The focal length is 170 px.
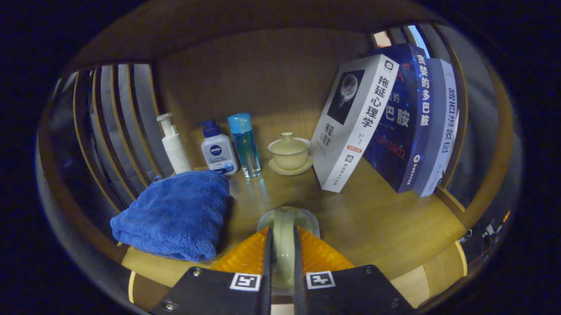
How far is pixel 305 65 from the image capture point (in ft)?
1.007

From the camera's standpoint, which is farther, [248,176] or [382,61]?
[248,176]

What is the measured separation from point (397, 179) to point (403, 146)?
0.214 feet

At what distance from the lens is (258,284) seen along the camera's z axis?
0.174 feet

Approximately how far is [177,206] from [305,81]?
0.354 metres

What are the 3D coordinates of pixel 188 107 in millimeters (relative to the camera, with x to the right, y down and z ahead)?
(-217, -139, 336)

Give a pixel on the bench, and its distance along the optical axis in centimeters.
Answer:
(386, 221), 17.3 centimeters

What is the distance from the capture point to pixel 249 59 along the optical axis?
29.6cm

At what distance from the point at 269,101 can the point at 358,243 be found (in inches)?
13.40

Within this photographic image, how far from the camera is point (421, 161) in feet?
0.601

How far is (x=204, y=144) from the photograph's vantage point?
0.306 metres

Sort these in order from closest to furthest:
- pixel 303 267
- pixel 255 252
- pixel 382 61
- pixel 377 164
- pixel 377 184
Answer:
1. pixel 303 267
2. pixel 255 252
3. pixel 382 61
4. pixel 377 184
5. pixel 377 164

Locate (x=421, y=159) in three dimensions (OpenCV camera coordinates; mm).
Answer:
(210, -1, 182)

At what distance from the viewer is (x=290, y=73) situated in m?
0.316

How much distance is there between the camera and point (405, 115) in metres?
0.176

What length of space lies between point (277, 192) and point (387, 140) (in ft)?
0.708

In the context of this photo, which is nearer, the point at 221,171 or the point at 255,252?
the point at 255,252

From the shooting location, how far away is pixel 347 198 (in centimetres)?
23.4

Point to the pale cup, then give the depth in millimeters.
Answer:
[284, 232], 127 millimeters
